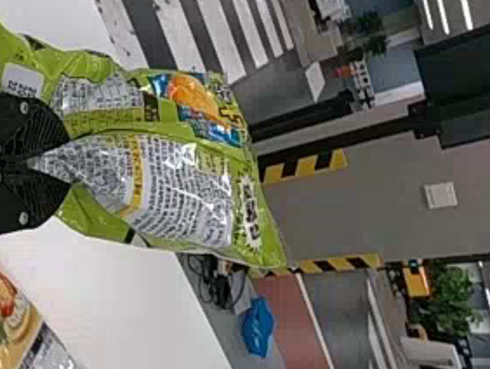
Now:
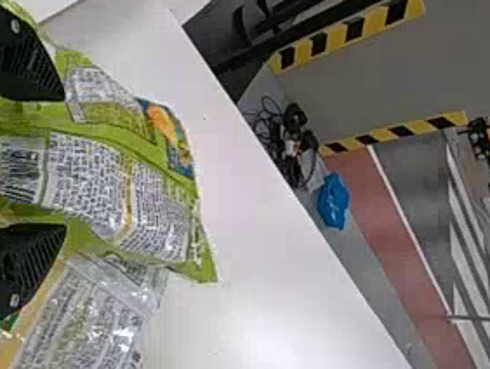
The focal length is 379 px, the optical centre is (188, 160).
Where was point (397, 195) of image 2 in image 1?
[320, 326]
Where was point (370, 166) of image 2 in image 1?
[297, 292]
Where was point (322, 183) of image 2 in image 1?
[248, 307]
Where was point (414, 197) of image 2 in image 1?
[336, 330]
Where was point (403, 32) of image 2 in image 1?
[328, 179]
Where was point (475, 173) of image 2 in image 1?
[393, 310]
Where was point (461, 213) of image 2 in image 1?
[380, 351]
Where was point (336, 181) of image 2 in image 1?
[262, 306]
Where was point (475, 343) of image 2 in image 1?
out of view
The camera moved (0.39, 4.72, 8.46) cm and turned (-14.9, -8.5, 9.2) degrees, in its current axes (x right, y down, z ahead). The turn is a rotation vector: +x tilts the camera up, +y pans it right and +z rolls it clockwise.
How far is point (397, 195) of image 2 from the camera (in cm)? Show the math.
Match in image 1: (320, 326)
Lens distortion: small
With the camera's turn undone = (320, 326) rotated by (14.9, 8.5, -9.2) degrees = (393, 199)
Shift in x = 393 - 397 = -4 px, too small to triangulate
Depth ≈ 358.1 cm
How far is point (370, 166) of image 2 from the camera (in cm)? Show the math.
Match in image 1: (297, 292)
Lens distortion: small
With the camera's turn undone = (297, 292) rotated by (14.9, 8.5, -9.2) degrees = (366, 170)
Shift in x = 366 - 370 = -4 px, too small to triangulate
Depth ≈ 319.5 cm
